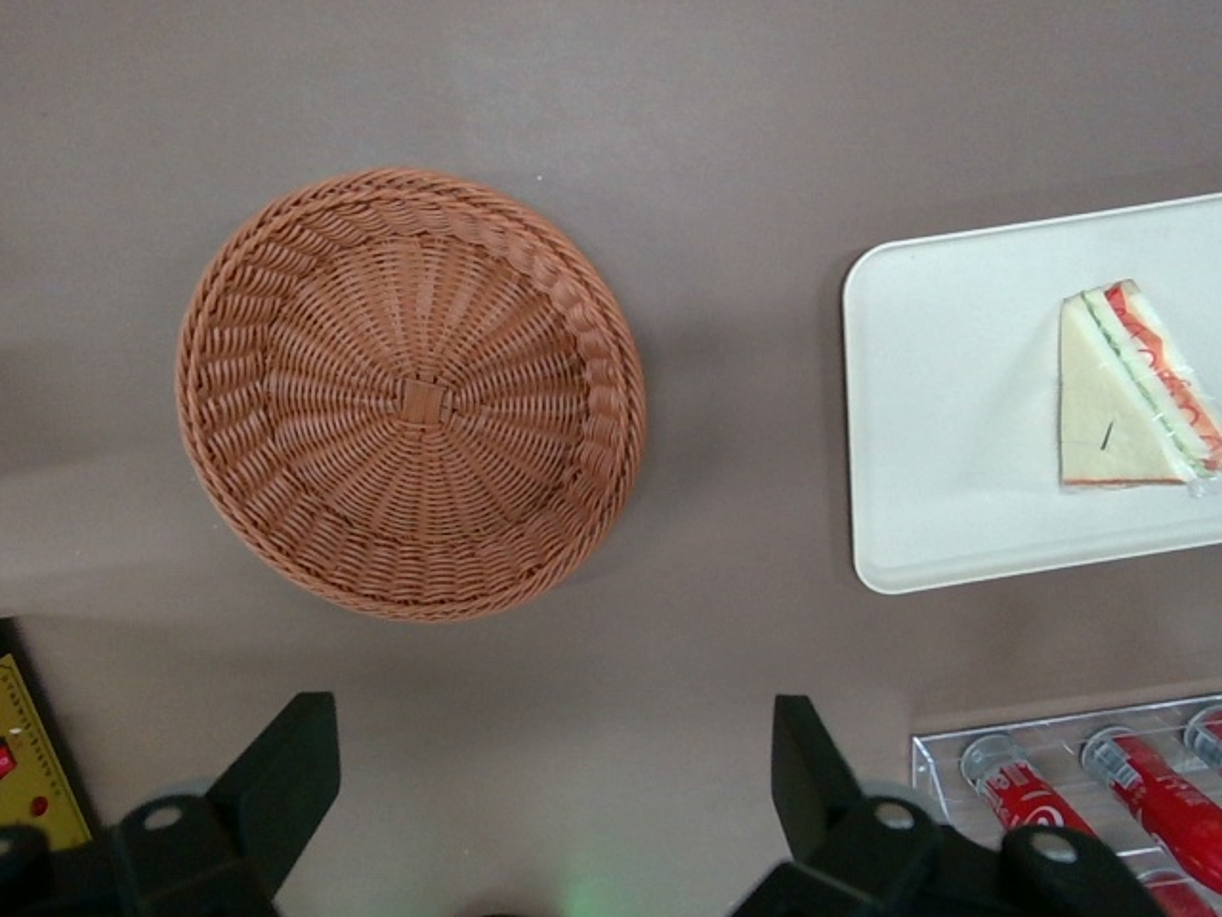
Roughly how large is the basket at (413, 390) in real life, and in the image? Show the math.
Actual size ≈ 28.7 cm
Edges: (178, 394), (642, 394)
Apparent size = 642 - 178 = 464 px
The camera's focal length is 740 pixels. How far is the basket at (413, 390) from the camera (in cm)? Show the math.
Distance = focal length · actual size / apparent size = 740 · 28.7 / 464 = 45.8 cm
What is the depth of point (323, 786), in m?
0.143
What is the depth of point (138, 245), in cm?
47.6
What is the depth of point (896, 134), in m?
0.477
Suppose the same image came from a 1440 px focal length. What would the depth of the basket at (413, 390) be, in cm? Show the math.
Distance = focal length · actual size / apparent size = 1440 · 28.7 / 464 = 89.1 cm
